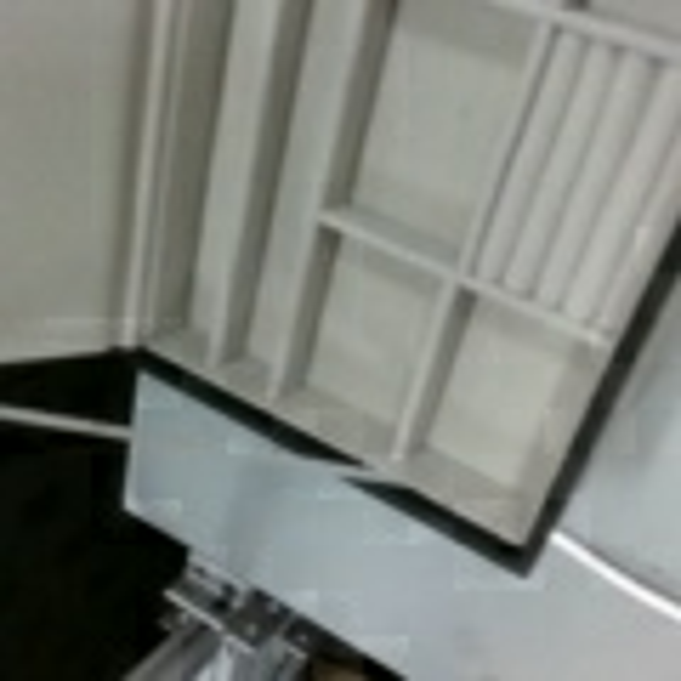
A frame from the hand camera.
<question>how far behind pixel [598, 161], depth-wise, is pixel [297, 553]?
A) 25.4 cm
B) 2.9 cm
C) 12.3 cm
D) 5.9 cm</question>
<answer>A</answer>
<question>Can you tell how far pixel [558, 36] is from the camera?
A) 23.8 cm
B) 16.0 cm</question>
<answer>A</answer>
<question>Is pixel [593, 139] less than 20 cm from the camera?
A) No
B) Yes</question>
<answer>A</answer>
